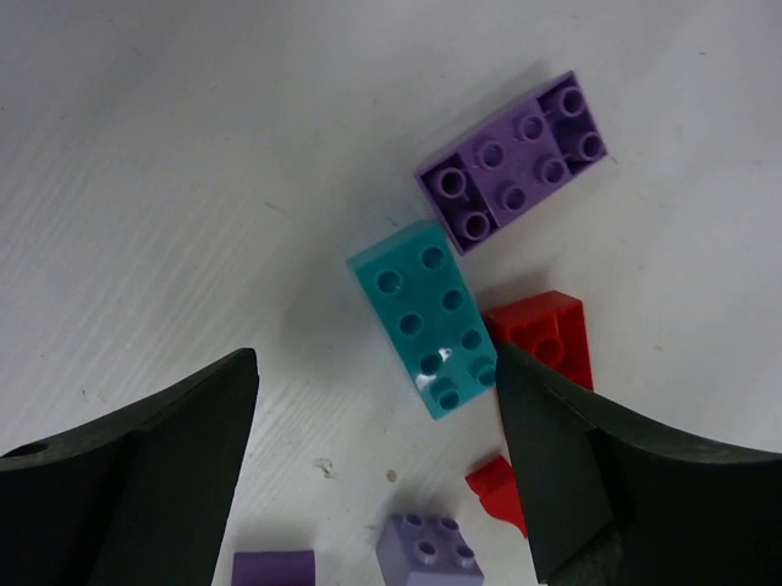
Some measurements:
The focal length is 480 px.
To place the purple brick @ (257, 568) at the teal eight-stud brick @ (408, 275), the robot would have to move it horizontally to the right in the image.
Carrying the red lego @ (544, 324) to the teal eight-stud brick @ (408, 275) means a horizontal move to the left in the frame.
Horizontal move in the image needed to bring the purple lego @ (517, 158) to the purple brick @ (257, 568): left.
